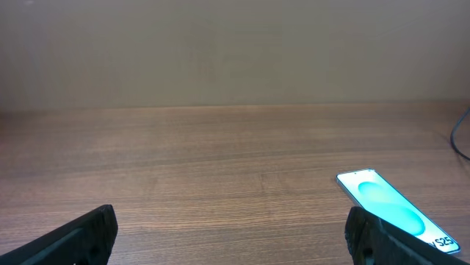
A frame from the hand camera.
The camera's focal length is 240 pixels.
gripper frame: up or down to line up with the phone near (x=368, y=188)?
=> down
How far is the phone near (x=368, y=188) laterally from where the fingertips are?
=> 7.6 in to the right
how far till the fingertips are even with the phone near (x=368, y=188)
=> 8.0 in
